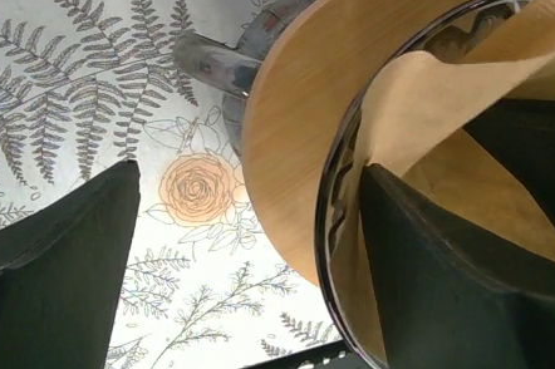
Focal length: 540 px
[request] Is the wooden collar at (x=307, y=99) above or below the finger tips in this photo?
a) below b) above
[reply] b)
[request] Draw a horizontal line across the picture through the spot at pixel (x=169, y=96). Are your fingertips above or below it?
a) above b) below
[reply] b)
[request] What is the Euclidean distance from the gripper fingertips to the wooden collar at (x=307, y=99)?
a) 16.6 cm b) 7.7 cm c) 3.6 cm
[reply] c)
